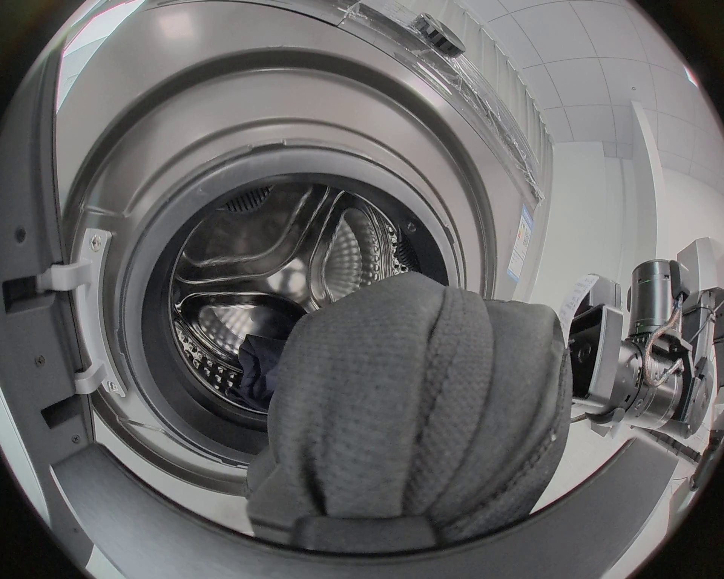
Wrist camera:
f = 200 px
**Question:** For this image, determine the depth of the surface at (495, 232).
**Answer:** 20.7cm

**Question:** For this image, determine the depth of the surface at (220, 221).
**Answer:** 32.5cm

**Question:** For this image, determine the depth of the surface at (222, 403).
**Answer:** 18.2cm

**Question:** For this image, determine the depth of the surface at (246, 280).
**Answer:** 36.7cm

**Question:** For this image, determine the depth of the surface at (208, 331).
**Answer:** 35.5cm

